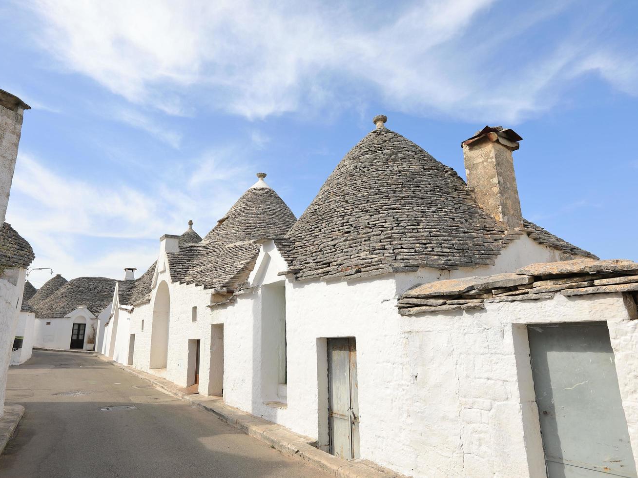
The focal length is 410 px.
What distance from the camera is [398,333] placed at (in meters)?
5.76

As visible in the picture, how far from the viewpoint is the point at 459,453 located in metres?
4.80

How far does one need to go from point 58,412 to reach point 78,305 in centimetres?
2734

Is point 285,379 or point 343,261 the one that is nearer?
point 343,261

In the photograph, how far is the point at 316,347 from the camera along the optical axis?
23.7ft

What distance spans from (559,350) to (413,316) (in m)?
1.75

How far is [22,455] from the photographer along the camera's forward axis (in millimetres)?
6325

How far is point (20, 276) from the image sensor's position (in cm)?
852

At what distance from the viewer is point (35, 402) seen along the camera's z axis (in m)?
10.5

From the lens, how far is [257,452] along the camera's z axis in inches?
270

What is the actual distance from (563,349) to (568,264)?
92 centimetres

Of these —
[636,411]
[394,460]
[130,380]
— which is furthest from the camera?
[130,380]

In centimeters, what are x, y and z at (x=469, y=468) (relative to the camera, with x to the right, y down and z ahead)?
(172, 263, 468)

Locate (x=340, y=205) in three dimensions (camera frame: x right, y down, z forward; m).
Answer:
(0.46, -0.72, 8.56)

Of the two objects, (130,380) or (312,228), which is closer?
(312,228)

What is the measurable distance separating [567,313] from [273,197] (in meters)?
14.3

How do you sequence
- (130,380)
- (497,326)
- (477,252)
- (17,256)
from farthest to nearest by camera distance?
(130,380) → (17,256) → (477,252) → (497,326)

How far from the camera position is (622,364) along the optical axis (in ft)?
12.2

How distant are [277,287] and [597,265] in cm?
652

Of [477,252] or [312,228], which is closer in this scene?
[477,252]

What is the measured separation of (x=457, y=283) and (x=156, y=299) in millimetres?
14830

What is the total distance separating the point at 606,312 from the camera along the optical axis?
3861 mm

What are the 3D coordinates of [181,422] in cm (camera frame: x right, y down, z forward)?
(-303, 405, 886)
